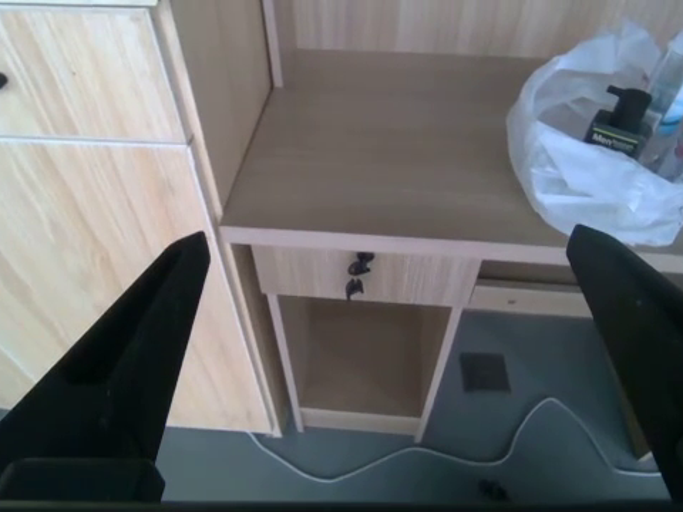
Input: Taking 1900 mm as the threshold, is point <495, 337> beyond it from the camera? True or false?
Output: False.
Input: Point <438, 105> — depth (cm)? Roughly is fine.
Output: ~64 cm.
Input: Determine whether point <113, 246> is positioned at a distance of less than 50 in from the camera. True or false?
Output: True.
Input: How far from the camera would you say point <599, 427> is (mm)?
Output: ~941 mm.
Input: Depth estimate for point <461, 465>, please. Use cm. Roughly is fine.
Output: ~90 cm.
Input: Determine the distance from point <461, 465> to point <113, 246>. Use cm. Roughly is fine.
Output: ~74 cm.
